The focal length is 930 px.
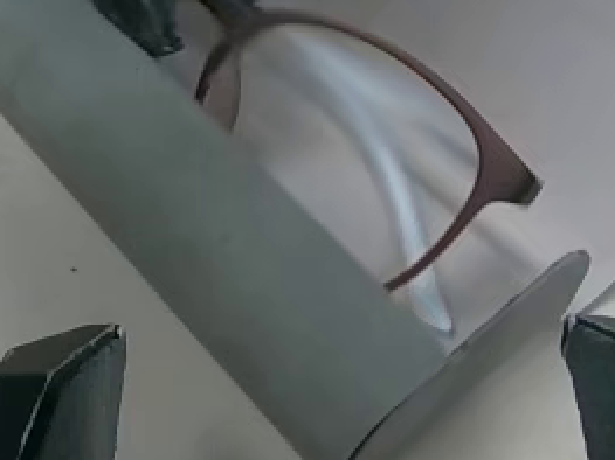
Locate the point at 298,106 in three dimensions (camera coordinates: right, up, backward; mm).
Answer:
(-2, 26, -200)

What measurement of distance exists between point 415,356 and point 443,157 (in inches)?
2.59

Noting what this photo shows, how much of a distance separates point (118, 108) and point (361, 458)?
0.248 feet

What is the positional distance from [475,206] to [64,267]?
8.5cm

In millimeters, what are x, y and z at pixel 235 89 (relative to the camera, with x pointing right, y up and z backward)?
(-16, 30, -198)

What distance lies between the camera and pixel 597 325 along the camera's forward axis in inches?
4.04

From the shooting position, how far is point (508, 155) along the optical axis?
0.20 metres

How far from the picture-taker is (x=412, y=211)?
18.8 centimetres

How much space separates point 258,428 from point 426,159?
0.07 metres

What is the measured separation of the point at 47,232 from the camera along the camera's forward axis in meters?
0.16

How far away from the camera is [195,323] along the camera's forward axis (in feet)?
0.51

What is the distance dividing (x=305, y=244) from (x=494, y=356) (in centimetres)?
4.1

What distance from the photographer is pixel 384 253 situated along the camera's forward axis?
0.18 metres

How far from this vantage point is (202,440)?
0.14 m

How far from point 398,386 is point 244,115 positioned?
0.253 feet

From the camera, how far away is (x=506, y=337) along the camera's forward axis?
165mm

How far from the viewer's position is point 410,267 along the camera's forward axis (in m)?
0.18

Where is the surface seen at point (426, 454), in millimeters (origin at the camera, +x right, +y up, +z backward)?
(20, -38, -155)
